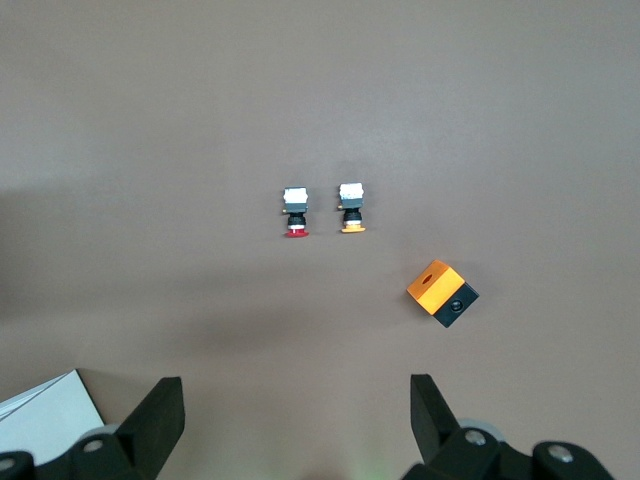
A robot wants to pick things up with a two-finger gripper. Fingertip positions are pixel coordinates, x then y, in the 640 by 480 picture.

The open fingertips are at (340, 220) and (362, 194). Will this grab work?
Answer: No

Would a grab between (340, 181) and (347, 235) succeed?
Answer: Yes

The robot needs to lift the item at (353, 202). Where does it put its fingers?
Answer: [[335, 208], [367, 206]]

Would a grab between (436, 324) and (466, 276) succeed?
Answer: Yes

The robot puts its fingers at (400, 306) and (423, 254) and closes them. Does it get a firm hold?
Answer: No

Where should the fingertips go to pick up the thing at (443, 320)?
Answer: [[429, 318], [458, 269]]

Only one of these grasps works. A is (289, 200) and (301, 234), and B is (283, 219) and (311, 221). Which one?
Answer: B

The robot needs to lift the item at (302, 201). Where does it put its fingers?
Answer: [[279, 212], [313, 211]]

